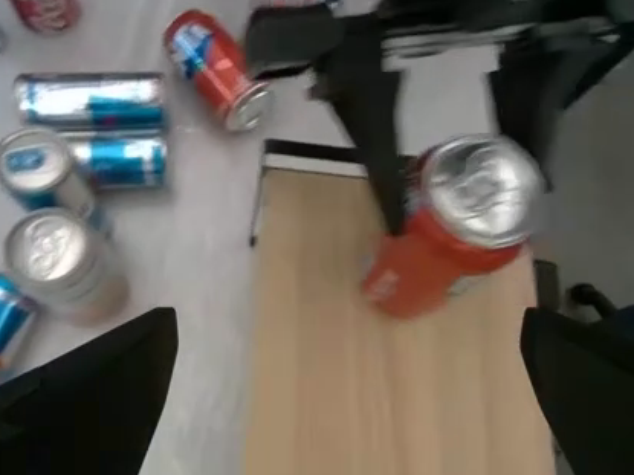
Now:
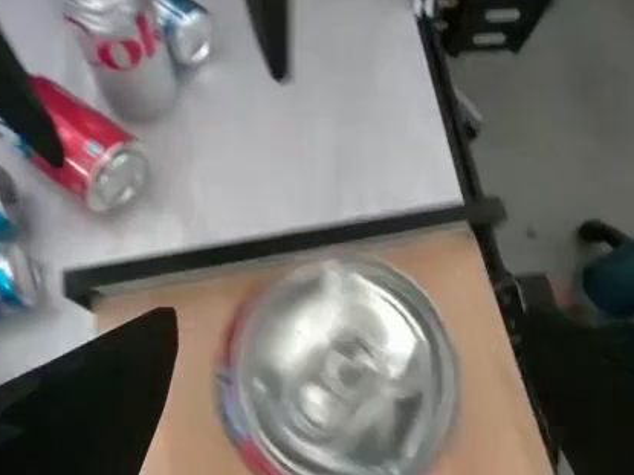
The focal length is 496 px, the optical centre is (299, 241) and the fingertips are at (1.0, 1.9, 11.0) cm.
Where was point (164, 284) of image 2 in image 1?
[311, 171]
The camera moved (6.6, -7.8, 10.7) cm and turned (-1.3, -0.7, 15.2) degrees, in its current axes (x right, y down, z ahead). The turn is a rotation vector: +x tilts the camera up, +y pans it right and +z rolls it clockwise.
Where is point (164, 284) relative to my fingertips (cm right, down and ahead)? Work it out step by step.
In image 1: (311, 171)
Lens distortion: small
Corrected for the turn = (311, 171) rotated by (1.3, 0.7, -15.2) degrees = (297, 158)
Shift in x = 297 - 164 = 133 px
Pixels from centre = 297 - 299 = -2 px
Depth = (focal length * move right - pixels from centre * move ahead) / shift = (496 * 6.6 - (-2) * 10.7) / 133 = (3273.6 - (-21.4)) / 133 = 3295 / 133 = 24.8 cm
Right of the camera = (x - centre x) * depth / focal length = (164 - 299) * 24.8 / 496 = -6.8 cm
Down from the camera = (y - centre y) * depth / focal length = (284 - 241) * 24.8 / 496 = 2.2 cm
From the fingertips = (right, down, depth) - fingertips = (-6.8, 2.2, 24.8) - (1.0, 1.9, 11.0) = (-7.8, 0.3, 13.8) cm
If I closed now, would that point be between the fingertips? no
